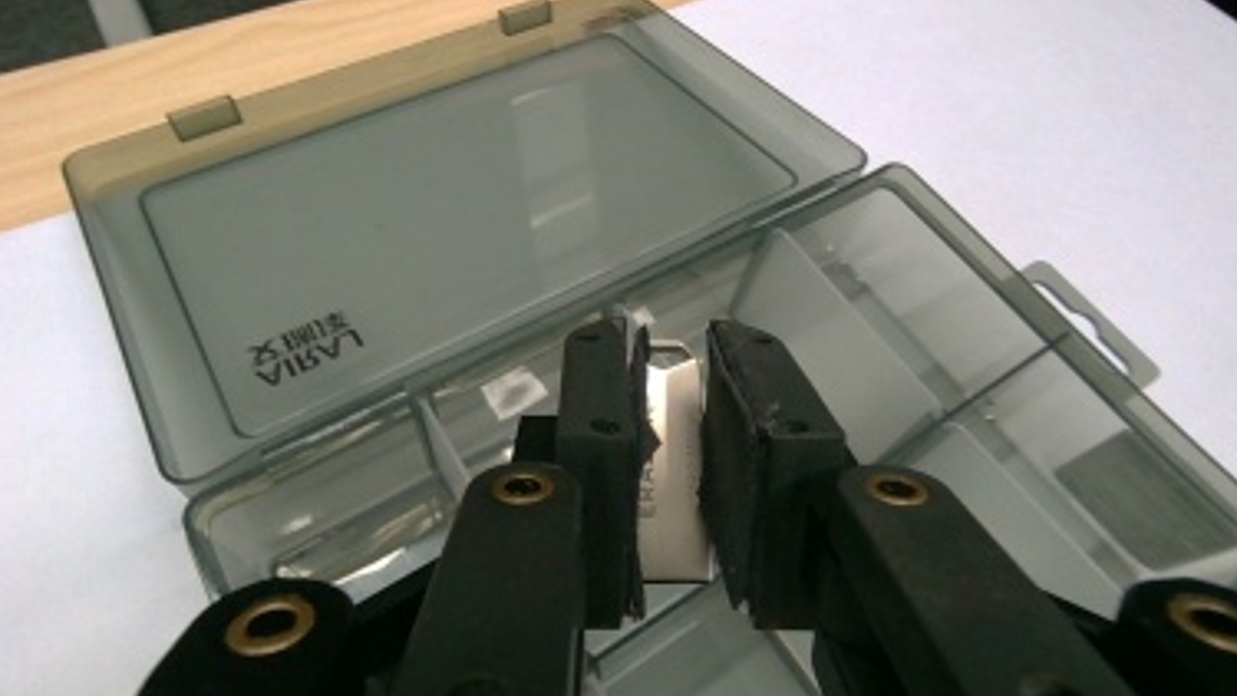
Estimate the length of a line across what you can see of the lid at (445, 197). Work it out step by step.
Physical span ≈ 20.2 cm
Endpoints: (117, 327), (752, 77)
Span in pixels = sqrt((752 - 117)^2 + (327 - 77)^2) = 682 px
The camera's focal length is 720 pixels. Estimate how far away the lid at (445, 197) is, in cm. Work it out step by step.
Distance = focal length * physical span / span in pixels = 720 * 20.2 / 682 = 21.3 cm
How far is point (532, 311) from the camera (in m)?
0.201
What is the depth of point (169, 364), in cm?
17.6
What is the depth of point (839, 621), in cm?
7.7
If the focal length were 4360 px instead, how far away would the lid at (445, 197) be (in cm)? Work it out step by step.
Distance = focal length * physical span / span in pixels = 4360 * 20.2 / 682 = 129.1 cm
